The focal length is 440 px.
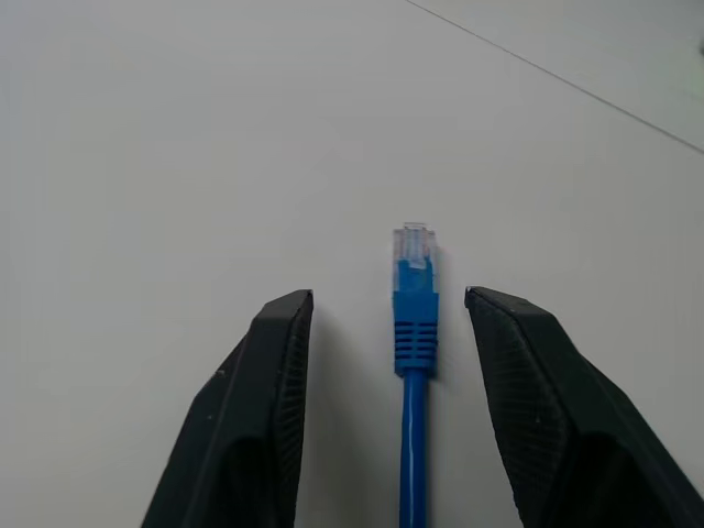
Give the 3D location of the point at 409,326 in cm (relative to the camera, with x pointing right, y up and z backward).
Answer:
(1.6, -1.6, -10.8)

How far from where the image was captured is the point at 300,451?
0.259 feet

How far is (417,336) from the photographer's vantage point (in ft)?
0.349

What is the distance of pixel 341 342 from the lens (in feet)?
0.373

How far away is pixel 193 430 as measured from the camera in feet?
0.204

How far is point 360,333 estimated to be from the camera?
0.114 metres

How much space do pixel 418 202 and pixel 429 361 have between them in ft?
0.196

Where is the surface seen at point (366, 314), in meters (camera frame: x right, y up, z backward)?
(0.006, -0.014, -0.118)

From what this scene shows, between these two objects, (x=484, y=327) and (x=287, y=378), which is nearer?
(x=287, y=378)

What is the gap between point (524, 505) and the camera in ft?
0.229

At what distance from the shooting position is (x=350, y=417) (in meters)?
0.102

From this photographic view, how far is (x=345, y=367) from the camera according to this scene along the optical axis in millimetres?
110

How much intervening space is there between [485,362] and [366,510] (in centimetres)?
4.0

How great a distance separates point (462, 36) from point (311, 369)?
20.6cm

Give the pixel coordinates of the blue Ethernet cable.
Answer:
[415,320]

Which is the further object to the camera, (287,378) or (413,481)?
(413,481)

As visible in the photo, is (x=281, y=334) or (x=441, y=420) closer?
(x=281, y=334)
